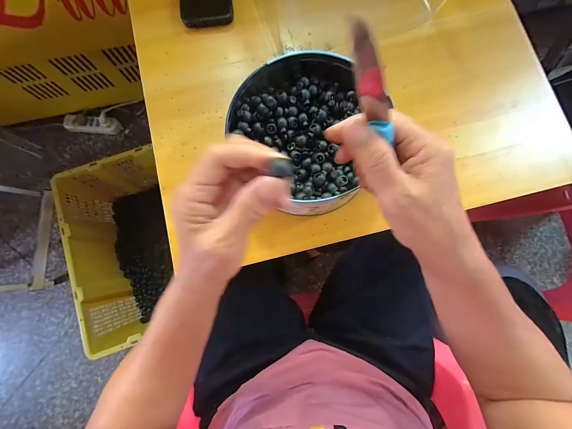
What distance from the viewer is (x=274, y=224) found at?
338 millimetres

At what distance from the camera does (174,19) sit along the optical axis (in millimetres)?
387

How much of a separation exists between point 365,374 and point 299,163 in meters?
0.31

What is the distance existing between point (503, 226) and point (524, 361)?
0.81m

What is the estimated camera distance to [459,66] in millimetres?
369

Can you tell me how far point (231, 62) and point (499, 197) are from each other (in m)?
0.43

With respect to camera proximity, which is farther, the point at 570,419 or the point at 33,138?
the point at 33,138

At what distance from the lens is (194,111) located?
0.36m

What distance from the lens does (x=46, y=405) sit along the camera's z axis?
30.24 inches

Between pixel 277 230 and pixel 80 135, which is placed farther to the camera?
pixel 80 135

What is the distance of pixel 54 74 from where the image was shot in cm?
72.9

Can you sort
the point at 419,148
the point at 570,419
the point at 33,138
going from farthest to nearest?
the point at 33,138 > the point at 570,419 > the point at 419,148

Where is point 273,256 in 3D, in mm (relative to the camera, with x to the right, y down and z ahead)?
(-17, 56, 330)

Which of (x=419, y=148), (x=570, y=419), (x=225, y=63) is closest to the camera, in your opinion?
(x=419, y=148)

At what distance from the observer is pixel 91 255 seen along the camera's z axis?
67.6 cm

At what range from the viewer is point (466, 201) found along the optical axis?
1.137 ft

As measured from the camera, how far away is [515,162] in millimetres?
361

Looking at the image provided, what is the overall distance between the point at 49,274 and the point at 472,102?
1.19m

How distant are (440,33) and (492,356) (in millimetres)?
445

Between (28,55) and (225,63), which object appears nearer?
(225,63)

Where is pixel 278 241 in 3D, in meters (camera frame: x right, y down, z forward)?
(-0.010, 0.036, 0.335)

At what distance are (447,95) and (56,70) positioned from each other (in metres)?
1.01

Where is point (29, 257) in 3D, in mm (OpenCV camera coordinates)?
(-879, 149, 845)
